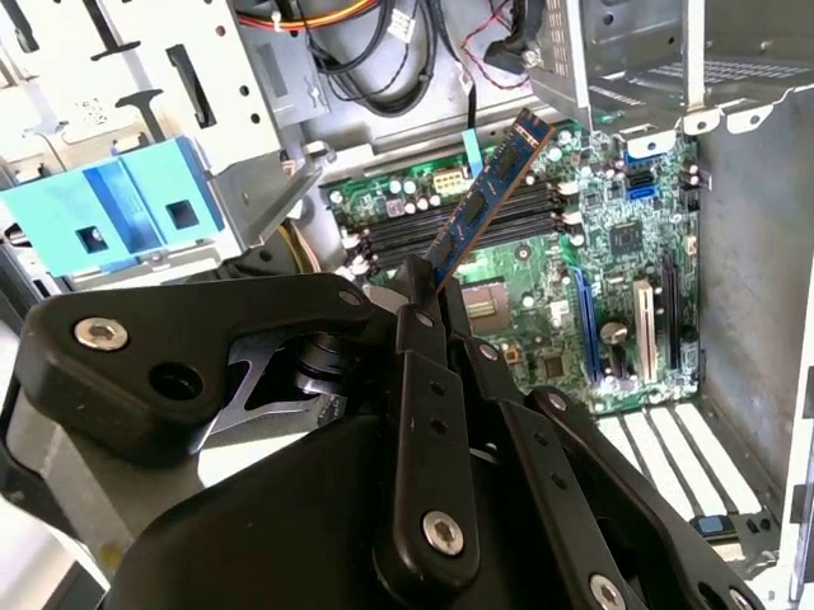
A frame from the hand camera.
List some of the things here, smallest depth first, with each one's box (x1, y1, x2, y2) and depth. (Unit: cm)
light blue plastic bracket: [0, 137, 224, 276]; 20.6 cm
black cable: [309, 0, 394, 75]; 30.2 cm
green computer motherboard: [324, 123, 703, 413]; 36.7 cm

